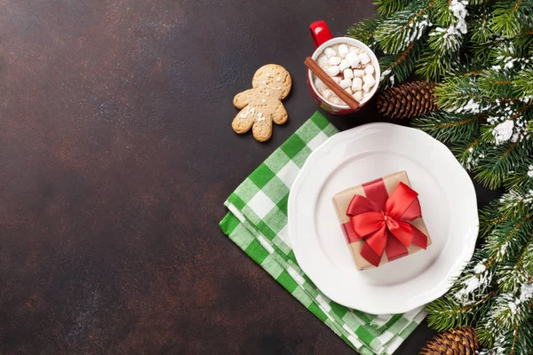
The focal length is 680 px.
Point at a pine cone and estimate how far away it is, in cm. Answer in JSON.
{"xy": [407, 100], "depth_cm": 88.9}
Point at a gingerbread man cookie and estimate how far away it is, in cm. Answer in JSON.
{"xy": [263, 102], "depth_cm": 94.2}
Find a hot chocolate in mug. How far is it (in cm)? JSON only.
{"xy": [326, 43], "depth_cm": 86.9}
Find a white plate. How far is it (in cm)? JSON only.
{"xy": [364, 168], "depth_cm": 92.6}
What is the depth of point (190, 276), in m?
0.946
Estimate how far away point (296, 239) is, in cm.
90.7
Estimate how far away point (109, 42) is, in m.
0.959
